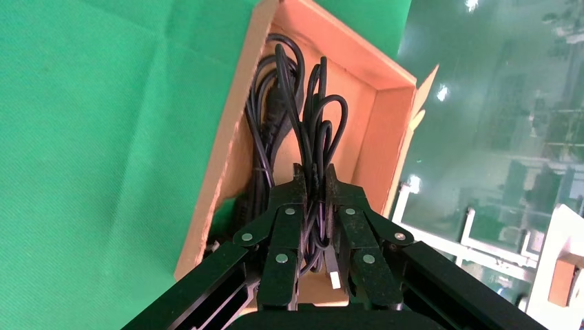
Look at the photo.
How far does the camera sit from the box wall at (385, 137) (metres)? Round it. I'd estimate 0.33 metres.
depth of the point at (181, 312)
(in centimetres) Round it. Its depth is about 7 centimetres.
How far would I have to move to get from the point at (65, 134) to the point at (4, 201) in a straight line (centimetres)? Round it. I'd say 5 centimetres.
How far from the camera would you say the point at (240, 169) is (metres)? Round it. 0.26 metres, roughly.
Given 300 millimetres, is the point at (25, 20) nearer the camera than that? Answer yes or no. yes
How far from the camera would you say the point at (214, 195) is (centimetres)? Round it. Looks like 22 centimetres.
